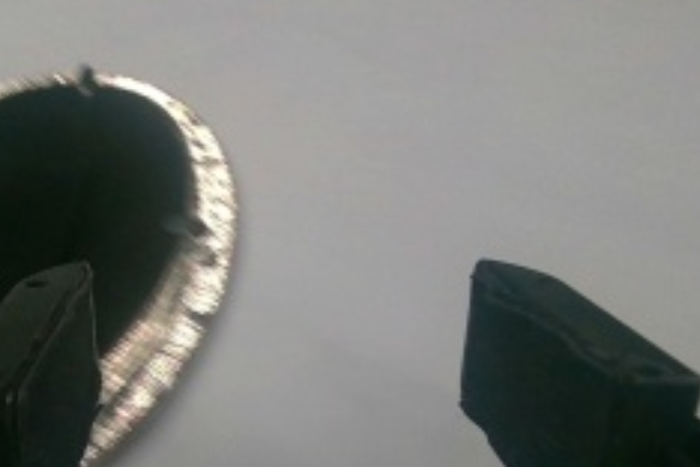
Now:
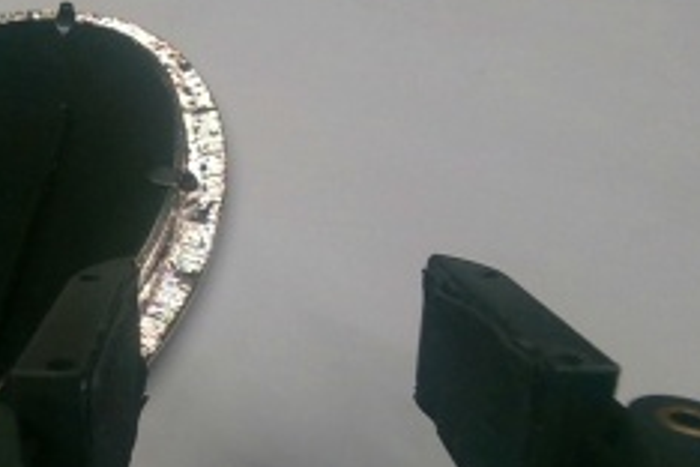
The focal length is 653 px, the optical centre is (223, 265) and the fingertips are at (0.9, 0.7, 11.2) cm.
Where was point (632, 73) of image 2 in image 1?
[628, 114]
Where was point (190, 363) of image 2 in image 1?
[206, 401]
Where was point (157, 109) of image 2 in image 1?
[169, 161]
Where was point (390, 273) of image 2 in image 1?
[410, 308]
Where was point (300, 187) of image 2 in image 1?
[310, 233]
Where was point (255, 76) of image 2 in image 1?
[264, 128]
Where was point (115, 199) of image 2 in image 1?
[131, 246]
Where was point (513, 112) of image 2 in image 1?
[514, 153]
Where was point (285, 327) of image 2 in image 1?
[300, 365]
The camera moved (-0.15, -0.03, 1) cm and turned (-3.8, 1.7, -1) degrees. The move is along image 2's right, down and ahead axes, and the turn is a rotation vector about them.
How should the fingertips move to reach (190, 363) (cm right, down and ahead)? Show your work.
In image 1: (206, 401)
Lens distortion: small
Corrected for the turn = (206, 401) rotated by (3.8, -1.7, 1) degrees = (185, 356)
Disparity in y = 356 - 363 = -7 px, too small to triangulate
Depth by eye ≈ 14.8 cm
Right of the camera = (x - centre x) × depth / focal length = (190 - 223) × 14.8 / 653 = -0.7 cm
Down from the camera = (y - centre y) × depth / focal length = (363 - 265) × 14.8 / 653 = 2.2 cm
Offset = (right, down, depth) - fingertips = (-0.7, 2.2, 14.8) - (0.9, 0.7, 11.2) = (-1.6, 1.5, 3.6) cm
Between the fingers? no
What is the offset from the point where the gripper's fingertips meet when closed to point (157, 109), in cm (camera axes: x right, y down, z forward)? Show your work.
In image 1: (169, 161)
Lens distortion: small
Corrected for the turn = (169, 161) rotated by (3.8, -1.7, 1) degrees = (151, 115)
Disparity in x = 151 - 157 = -6 px, too small to triangulate
Depth by eye ≈ 20.4 cm
Right of the camera = (x - centre x) × depth / focal length = (157 - 223) × 20.4 / 653 = -2.1 cm
Down from the camera = (y - centre y) × depth / focal length = (109 - 265) × 20.4 / 653 = -4.9 cm
Offset = (right, down, depth) - fingertips = (-2.1, -4.9, 20.4) - (0.9, 0.7, 11.2) = (-3.0, -5.6, 9.2) cm
Between the fingers? no
